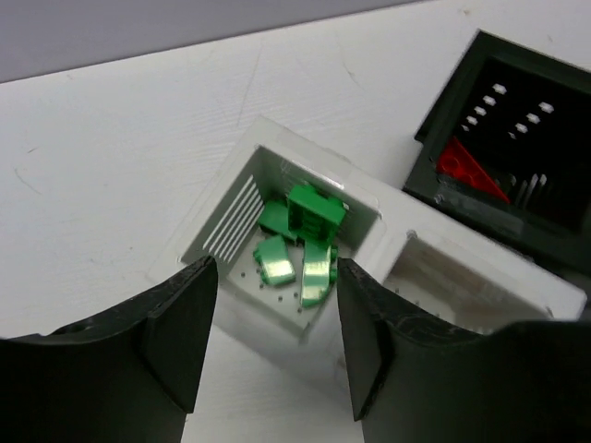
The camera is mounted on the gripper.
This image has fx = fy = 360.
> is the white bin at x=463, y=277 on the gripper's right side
yes
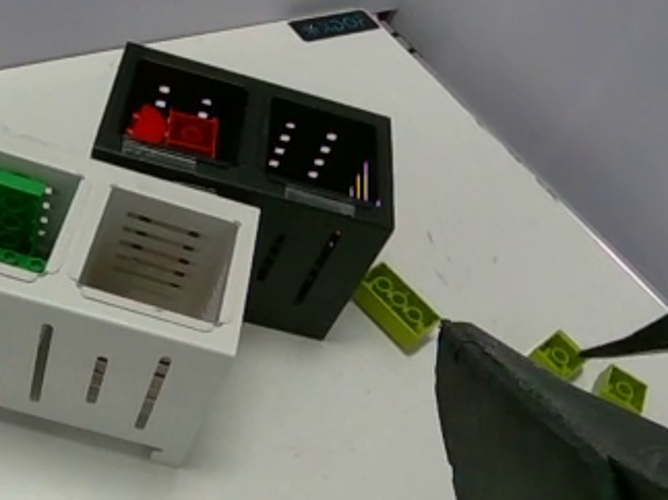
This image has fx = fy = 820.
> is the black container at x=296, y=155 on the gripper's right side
yes
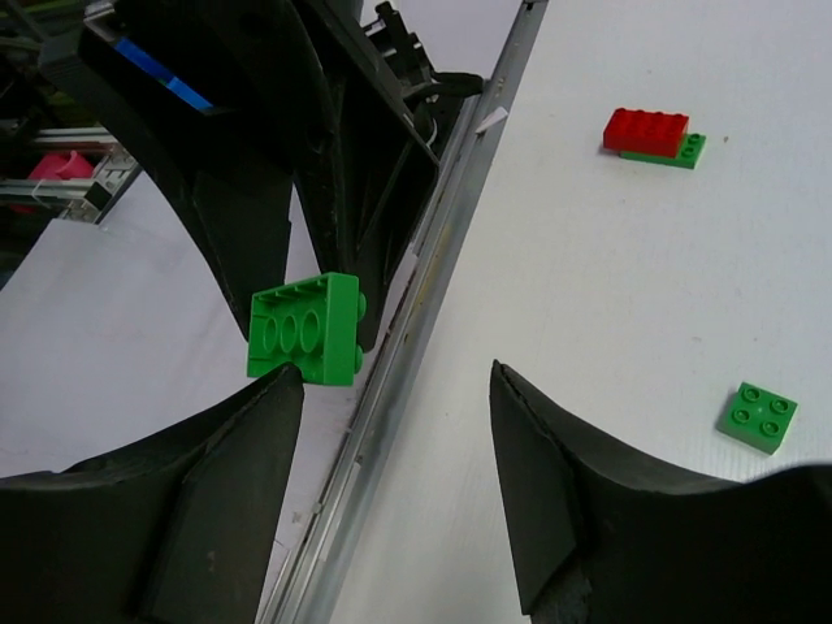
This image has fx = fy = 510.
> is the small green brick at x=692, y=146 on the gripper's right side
yes
